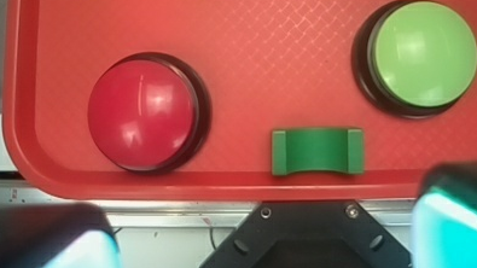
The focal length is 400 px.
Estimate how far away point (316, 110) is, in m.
0.292
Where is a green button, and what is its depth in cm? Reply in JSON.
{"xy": [424, 54], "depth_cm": 25.8}
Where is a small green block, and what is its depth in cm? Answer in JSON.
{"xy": [316, 152], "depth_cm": 26.6}
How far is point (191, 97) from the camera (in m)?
0.261
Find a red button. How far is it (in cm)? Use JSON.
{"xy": [141, 111], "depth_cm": 25.2}
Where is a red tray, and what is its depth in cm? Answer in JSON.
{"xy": [39, 152], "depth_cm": 28.1}
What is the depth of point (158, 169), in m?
0.268
